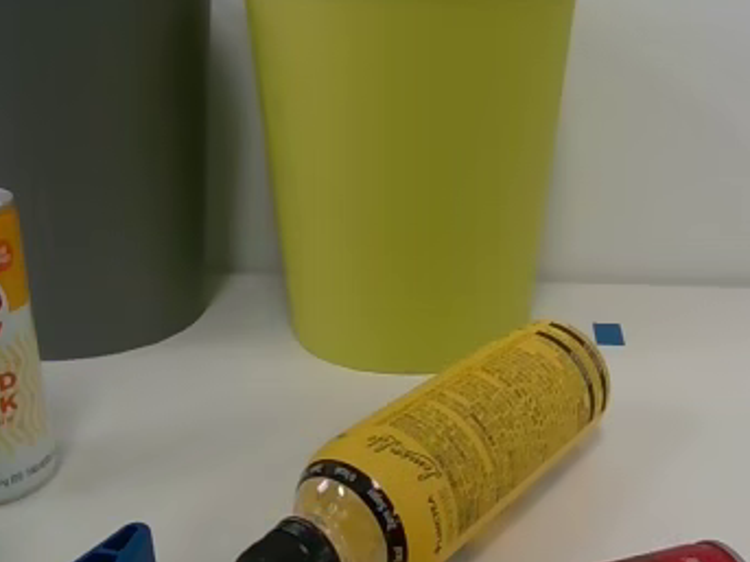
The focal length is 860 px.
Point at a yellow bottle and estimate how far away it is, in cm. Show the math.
Pixel: (409, 486)
Opposite edges: (377, 412), (464, 543)
Span in the image = sqrt((464 - 377)^2 + (543 - 412)^2) = 157 px
Real span ≈ 6.0 cm
Distance = focal length * real span / span in the image = 860 * 6.0 / 157 = 32.9 cm
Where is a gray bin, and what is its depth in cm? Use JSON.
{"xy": [97, 110], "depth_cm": 47.4}
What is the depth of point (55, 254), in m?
0.494
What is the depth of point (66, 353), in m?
0.521
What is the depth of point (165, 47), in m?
0.491
